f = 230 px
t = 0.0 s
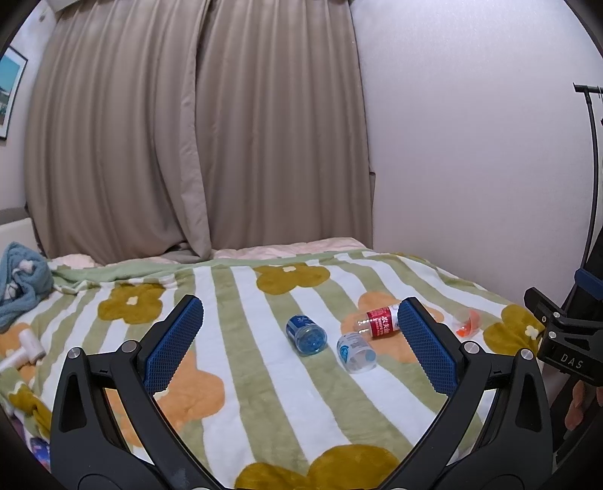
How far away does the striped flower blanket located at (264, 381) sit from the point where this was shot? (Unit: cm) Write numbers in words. Thirty-six centimetres
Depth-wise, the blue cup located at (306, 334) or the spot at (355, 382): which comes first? The spot at (355, 382)
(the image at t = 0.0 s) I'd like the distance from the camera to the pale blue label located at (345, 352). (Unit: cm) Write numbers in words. Thirty-nine centimetres
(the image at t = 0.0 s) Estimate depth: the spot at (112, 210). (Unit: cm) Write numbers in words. Eighty-five centimetres
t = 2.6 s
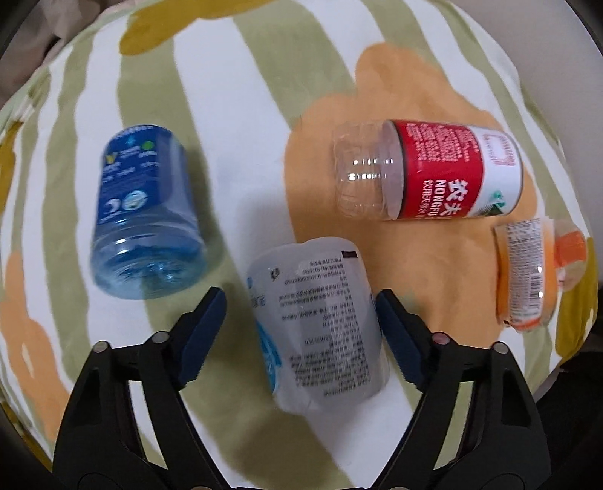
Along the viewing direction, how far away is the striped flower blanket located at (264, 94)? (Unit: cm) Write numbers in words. Fifteen centimetres
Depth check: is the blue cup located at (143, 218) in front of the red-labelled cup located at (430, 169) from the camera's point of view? Yes
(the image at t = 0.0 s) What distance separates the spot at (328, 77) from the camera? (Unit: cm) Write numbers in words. One hundred eighteen centimetres
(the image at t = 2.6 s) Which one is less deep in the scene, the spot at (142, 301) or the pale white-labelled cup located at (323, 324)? The pale white-labelled cup located at (323, 324)
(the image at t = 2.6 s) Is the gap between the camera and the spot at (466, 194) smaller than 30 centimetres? Yes
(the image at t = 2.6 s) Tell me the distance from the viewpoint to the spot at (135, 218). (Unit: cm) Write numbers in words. Eight centimetres
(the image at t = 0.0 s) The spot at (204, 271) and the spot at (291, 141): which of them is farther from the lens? The spot at (291, 141)
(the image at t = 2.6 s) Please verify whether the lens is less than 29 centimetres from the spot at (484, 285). Yes
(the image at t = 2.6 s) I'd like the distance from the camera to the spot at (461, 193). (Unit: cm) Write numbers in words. Eleven centimetres
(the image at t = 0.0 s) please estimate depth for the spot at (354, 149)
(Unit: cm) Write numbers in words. One hundred thirty centimetres
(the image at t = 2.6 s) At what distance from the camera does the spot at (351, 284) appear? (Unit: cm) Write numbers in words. Ten centimetres
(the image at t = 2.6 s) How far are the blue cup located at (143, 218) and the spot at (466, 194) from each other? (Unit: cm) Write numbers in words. Sixteen centimetres
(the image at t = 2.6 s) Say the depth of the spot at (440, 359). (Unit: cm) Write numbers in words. Six centimetres
